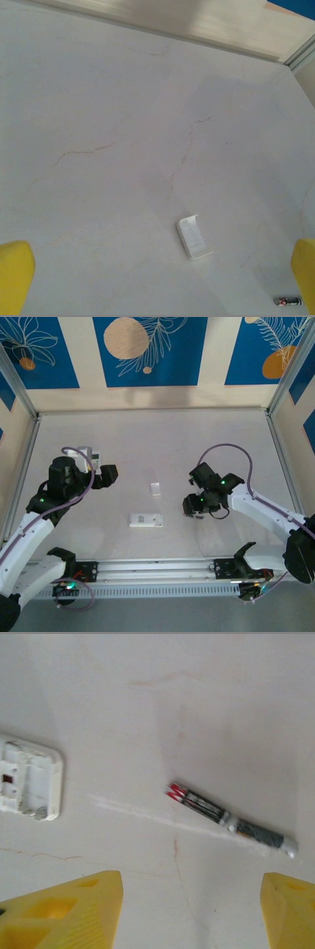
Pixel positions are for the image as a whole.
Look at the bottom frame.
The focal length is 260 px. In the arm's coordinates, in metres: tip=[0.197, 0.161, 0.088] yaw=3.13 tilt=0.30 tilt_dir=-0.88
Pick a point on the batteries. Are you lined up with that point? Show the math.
Batteries: pixel (232, 819)
Going straight down, the gripper lands at: (213, 821)
Error right in the picture: about 0.011 m
Error up in the picture: about -0.001 m
Picture right, in the arm's axes = (cos(yaw), sin(yaw)) = (cos(3.13), sin(3.13)) = (-1.000, 0.012)
Picture up, in the arm's axes = (-sin(yaw), cos(yaw)) = (-0.012, -1.000)
Move = error right * picture right + error up * picture up = 0.011 * (-1.000, 0.012) + (-0.001) * (-0.012, -1.000) = (-0.011, 0.001) m
Target = tip + move = (0.197, 0.161) + (-0.011, 0.001) = (0.186, 0.162) m
Length of the move = sqrt((-0.011)^2 + 0.001^2) = 0.011 m
Lined up (within 0.02 m)? 0.011 < 0.02, so yes
